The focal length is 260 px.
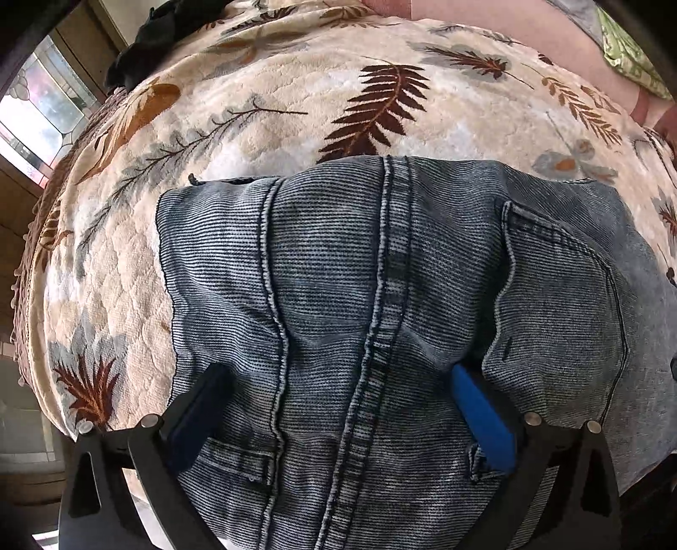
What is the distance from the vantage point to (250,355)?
9.6 centimetres

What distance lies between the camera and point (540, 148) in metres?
0.130

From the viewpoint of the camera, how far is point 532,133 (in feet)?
0.441

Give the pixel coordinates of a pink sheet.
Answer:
(486, 25)

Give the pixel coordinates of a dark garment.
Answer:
(143, 42)

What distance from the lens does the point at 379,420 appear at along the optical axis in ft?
0.291

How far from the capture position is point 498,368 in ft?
0.281

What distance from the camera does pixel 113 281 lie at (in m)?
0.135
